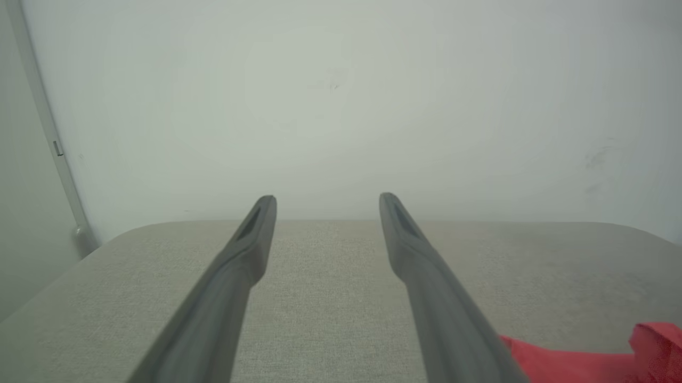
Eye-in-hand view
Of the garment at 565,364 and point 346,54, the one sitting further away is point 346,54.
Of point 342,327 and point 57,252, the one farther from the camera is point 57,252.
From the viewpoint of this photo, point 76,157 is 62.4cm away.
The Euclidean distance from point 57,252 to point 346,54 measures 85.0cm.
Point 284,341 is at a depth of 25.7cm.
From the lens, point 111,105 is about 58.3cm away.
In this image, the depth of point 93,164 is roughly 63.2cm.
